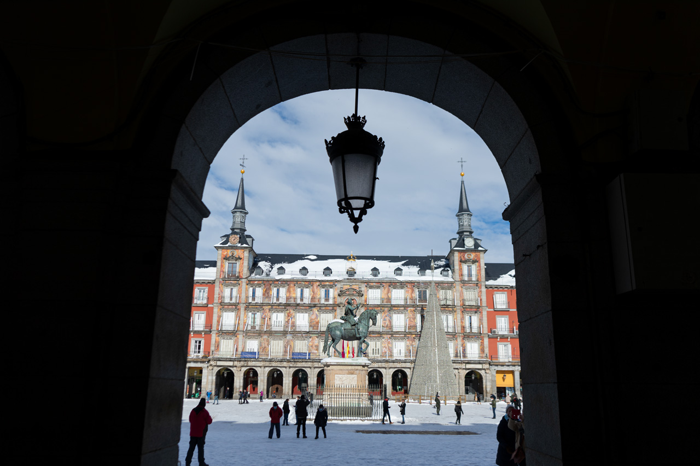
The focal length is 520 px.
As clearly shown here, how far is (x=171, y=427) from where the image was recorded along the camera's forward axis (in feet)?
13.4

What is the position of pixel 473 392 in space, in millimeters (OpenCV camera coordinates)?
(12850, 16611, 54125)

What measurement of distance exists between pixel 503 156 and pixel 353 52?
1.76 metres

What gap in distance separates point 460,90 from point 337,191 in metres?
1.70

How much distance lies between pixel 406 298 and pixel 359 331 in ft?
110

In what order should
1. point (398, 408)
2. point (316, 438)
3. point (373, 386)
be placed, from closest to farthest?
point (316, 438) → point (398, 408) → point (373, 386)

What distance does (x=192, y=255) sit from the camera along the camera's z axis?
4.67 meters

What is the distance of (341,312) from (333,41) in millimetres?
49792

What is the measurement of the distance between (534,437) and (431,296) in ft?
107

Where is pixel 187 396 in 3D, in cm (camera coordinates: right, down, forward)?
(-1585, 1601, 5078)

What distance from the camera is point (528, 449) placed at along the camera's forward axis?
4.35m

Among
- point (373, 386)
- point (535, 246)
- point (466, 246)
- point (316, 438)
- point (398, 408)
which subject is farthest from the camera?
point (466, 246)

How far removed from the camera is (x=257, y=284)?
56.1 m

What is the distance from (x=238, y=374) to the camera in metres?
53.1

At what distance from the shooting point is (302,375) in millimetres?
54844

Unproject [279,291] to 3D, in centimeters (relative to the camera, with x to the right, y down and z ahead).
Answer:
(-764, 634, 5606)

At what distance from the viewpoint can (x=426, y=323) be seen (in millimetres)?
36094

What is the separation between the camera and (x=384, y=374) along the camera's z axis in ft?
175

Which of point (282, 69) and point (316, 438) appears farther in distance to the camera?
point (316, 438)

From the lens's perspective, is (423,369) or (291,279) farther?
(291,279)

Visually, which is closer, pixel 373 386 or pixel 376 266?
pixel 373 386

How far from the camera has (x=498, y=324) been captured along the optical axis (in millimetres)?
56594

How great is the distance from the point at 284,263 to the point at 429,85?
5612cm
